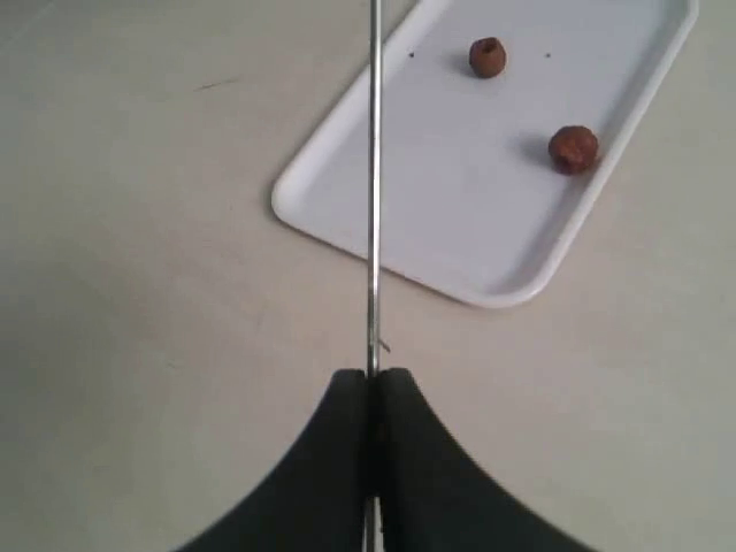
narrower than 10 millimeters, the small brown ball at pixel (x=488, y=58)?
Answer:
nope
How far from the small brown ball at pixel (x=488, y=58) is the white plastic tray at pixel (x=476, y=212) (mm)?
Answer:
114
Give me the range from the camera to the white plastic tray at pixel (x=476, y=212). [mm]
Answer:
336
